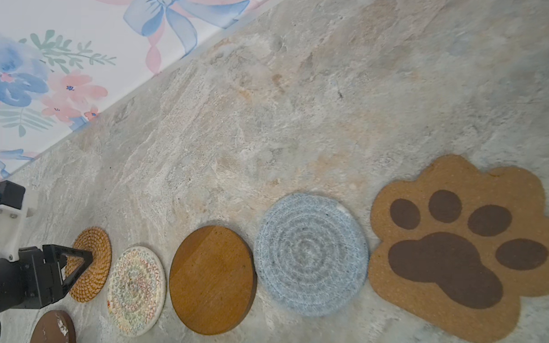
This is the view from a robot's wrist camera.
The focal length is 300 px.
The camera is separated from pixel [295, 137] by 14 inches.
Looking through the camera, pixel [209, 47] is about 18 inches away.
Comparing pixel [526, 219] and pixel [387, 96], the smaller distance from the camera belongs to pixel [526, 219].
Pixel [79, 39] appears at a camera distance of 17 inches.
